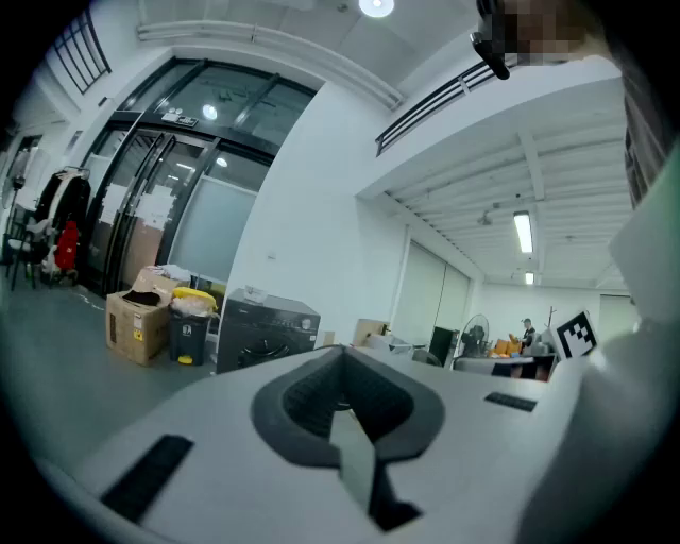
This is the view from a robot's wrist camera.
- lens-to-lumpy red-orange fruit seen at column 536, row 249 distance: Not in this picture
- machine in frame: Yes
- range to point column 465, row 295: 4.19 m
